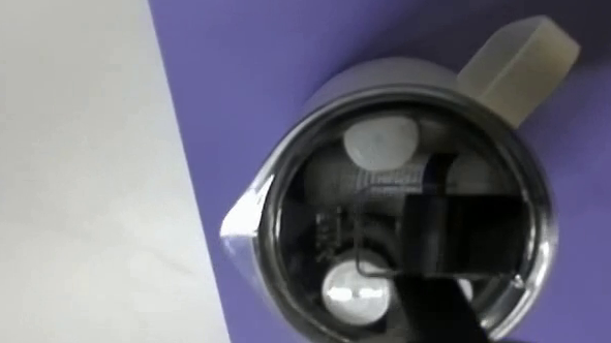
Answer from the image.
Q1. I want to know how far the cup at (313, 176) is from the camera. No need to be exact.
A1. 9 in.

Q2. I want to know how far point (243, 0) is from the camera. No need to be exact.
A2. 12 in.

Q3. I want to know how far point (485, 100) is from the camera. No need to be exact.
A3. 9 in.

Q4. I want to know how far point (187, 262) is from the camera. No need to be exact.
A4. 13 in.

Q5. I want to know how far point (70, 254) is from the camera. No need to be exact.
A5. 13 in.

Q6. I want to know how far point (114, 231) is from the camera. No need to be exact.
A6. 13 in.

